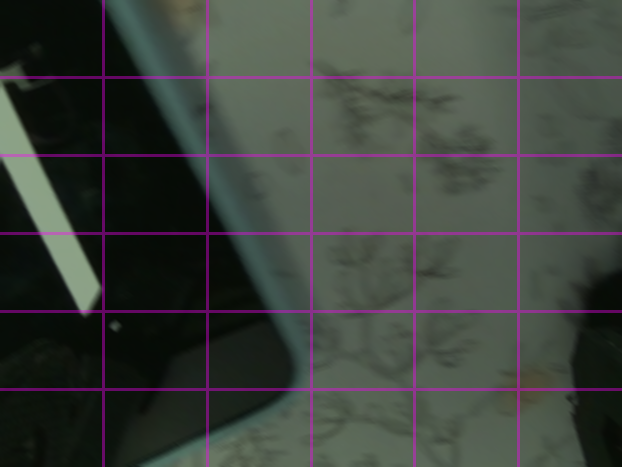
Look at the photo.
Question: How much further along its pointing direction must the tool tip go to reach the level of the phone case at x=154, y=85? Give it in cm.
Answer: 5.4

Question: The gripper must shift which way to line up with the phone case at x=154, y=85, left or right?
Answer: left

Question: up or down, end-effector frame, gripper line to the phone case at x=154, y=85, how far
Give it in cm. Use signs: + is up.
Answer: 3.3

